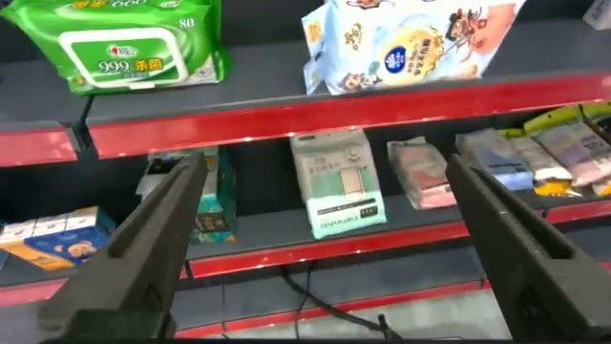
Please tell me the depth of the surface at <431, 95> as seen from the camera. In m, please. Leave out the unit.
=> 0.397
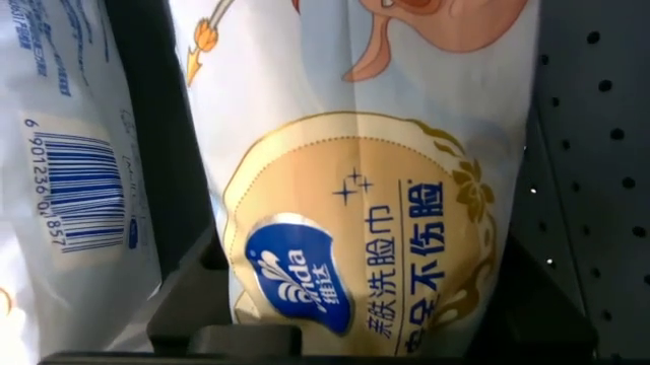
Please tell me the depth of the surface at <67, 188> as seen from the camera. In m, please. Leave out the unit.
=> 0.082
